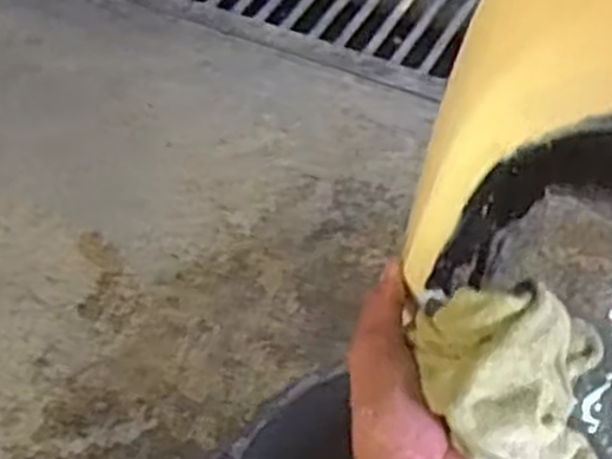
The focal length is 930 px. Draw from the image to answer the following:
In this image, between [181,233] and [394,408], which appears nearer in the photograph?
[394,408]

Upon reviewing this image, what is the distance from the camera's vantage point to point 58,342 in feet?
3.55

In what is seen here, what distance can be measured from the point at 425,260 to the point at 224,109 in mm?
910

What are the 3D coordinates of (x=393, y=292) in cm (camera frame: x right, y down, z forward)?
(4.4, 3.2, 47.1)

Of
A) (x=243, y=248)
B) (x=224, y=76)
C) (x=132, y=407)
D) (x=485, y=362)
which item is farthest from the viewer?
(x=224, y=76)

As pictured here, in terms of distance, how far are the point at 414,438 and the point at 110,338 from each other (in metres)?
0.71

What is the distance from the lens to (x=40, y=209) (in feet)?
3.95

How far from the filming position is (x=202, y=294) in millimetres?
1110

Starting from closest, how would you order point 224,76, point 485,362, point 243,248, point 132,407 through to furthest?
point 485,362
point 132,407
point 243,248
point 224,76

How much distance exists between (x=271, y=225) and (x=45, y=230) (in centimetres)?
29.0

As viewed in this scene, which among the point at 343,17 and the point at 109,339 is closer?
the point at 109,339

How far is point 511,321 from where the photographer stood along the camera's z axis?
0.42m

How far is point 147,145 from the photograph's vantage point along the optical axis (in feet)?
4.17

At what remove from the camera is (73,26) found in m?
1.44

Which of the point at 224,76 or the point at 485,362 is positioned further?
the point at 224,76

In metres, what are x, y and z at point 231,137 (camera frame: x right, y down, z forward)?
(-0.104, -0.128, 1.290)

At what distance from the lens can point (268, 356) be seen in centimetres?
104.8

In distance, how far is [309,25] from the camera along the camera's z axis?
1.47 meters

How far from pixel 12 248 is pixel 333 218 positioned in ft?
1.34

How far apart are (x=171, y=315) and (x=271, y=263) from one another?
0.450ft

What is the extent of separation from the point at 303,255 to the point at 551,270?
299mm

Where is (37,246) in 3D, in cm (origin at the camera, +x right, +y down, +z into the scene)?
(-33.8, 2.0, 117.6)

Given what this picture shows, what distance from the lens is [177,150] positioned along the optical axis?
1262 mm
